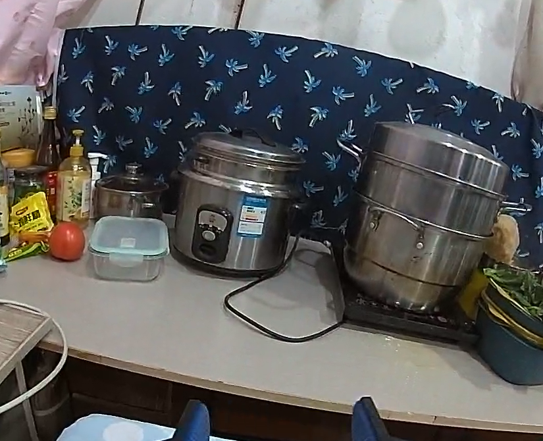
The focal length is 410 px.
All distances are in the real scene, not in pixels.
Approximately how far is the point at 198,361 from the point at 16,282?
1.229 ft

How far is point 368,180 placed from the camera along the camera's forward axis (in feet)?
2.33

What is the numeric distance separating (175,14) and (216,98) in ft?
1.03

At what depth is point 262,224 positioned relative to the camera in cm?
76.0

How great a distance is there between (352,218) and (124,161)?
663 mm

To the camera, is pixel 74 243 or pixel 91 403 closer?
pixel 91 403

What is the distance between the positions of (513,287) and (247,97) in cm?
71.9

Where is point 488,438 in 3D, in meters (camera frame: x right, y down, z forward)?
(0.436, 0.411, 0.629)

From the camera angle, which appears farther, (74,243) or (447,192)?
(74,243)

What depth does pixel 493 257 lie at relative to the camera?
784 mm

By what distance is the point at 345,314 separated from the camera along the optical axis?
0.68 meters

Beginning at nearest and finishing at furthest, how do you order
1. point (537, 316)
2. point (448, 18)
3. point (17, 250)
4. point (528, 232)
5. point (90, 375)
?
point (537, 316)
point (90, 375)
point (17, 250)
point (528, 232)
point (448, 18)

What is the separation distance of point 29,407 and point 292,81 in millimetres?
874

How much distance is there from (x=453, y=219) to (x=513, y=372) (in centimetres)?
29.9

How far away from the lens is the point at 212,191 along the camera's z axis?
2.408ft

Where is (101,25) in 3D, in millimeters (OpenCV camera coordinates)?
(-487, -594, 1016)

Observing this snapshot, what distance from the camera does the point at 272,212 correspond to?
766mm

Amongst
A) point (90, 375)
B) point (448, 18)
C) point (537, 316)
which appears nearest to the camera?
point (537, 316)

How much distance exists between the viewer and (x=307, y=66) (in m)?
0.93

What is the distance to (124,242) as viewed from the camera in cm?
68.7

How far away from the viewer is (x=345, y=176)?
1.01 meters

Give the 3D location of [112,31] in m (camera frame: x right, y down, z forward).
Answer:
(-0.410, -0.515, 0.930)

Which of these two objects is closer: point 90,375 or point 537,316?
point 537,316
